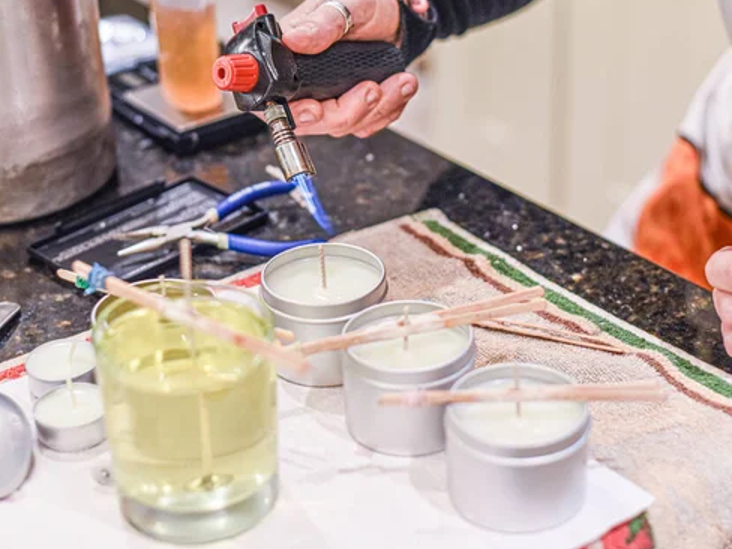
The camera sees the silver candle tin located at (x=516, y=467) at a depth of 70.2cm.
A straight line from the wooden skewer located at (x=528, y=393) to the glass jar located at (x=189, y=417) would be 14.3cm long.
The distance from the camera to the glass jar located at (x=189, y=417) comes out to 70.7cm.
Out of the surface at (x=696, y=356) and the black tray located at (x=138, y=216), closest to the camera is the surface at (x=696, y=356).
